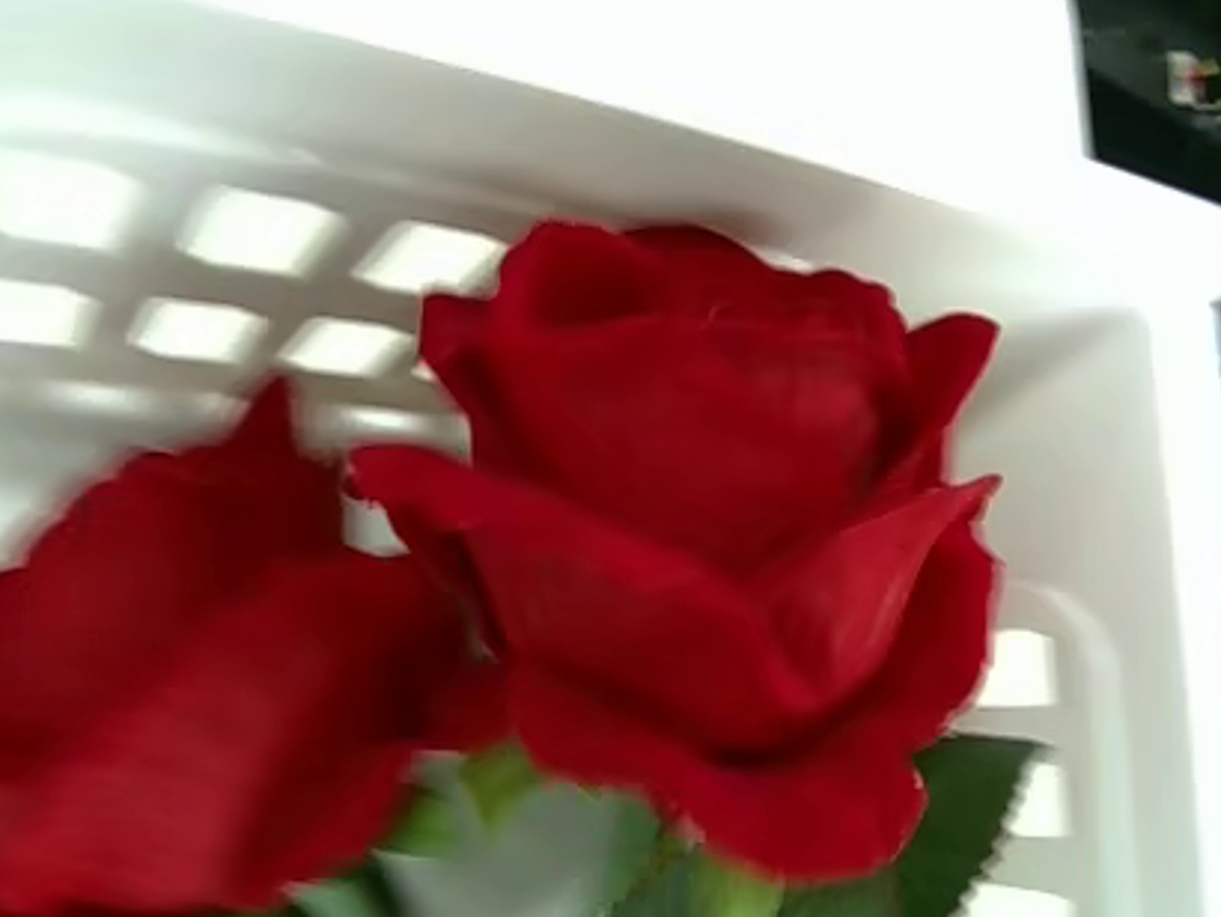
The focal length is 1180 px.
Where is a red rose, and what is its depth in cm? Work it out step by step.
Pixel: (203, 680)
Edge pixels: (64, 516), (270, 902)
Size in the image = sqrt((270 - 64)^2 + (902 - 516)^2) = 438 px
True size ≈ 6.0 cm
Distance from the camera = focal length * true size / size in the image = 1180 * 6.0 / 438 = 16.2 cm
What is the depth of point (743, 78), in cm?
15.1
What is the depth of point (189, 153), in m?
0.139
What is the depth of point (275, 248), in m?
0.164
